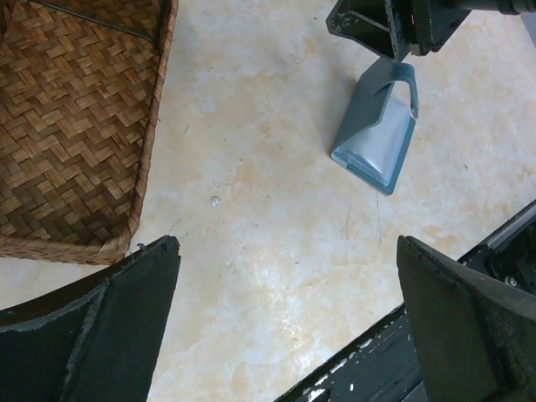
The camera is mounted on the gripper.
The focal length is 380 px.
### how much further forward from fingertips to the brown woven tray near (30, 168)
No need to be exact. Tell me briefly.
Roughly 99 mm ahead of the tips.

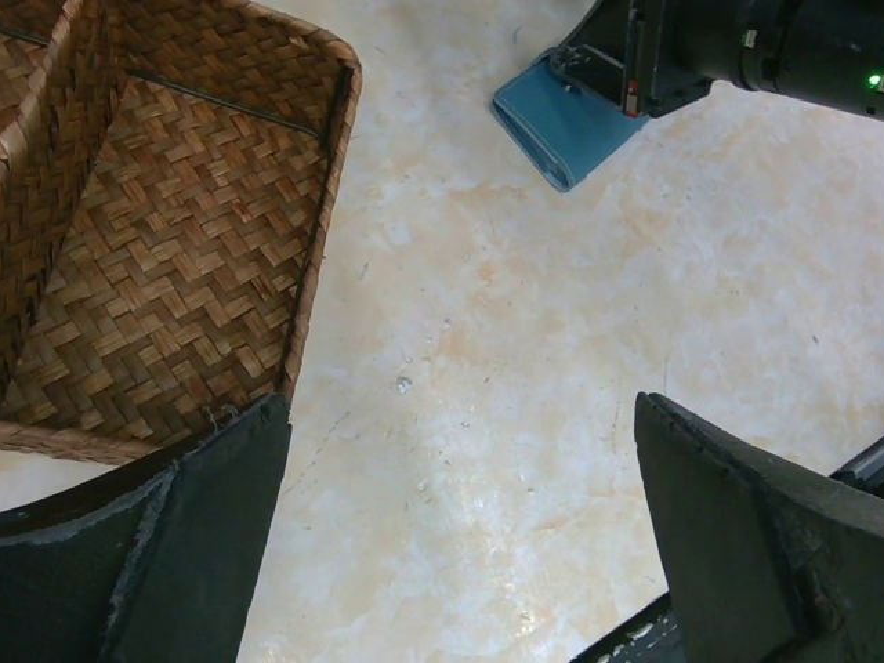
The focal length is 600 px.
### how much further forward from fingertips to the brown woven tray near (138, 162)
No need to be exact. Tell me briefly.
Roughly 169 mm ahead of the tips.

